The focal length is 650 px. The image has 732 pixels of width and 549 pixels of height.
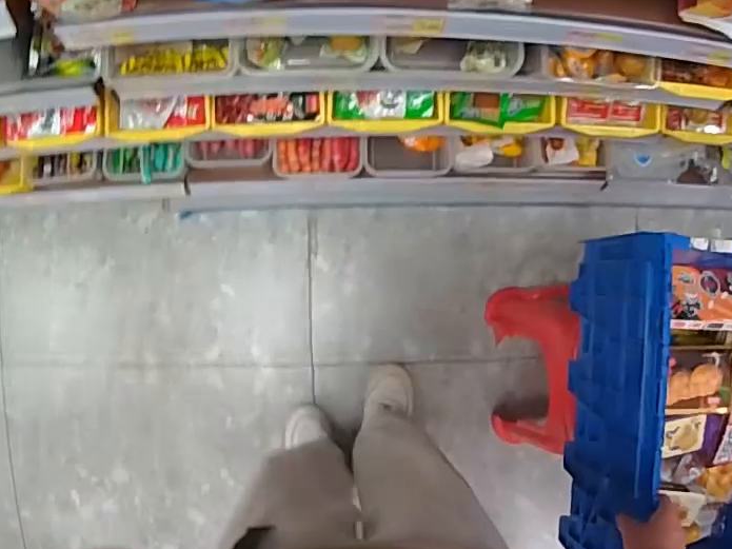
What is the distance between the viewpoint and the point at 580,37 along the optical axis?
62.0cm

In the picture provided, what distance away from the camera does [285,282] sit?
4.916 feet

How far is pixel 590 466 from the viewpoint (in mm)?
856

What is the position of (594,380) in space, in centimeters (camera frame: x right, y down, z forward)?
(32.1, 15.0, 87.0)

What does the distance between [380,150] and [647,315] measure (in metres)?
0.725

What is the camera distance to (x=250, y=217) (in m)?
1.481

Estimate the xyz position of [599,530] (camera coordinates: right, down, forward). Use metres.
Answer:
(0.321, 0.359, 0.816)

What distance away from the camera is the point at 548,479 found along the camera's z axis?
5.113 ft

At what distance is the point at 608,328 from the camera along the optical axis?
847 mm

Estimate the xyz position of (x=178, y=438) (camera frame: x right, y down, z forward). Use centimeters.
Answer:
(-45.2, 38.3, 147.0)

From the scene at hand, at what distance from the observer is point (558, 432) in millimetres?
1208

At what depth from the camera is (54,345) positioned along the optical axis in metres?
1.441

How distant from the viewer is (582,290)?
916 millimetres
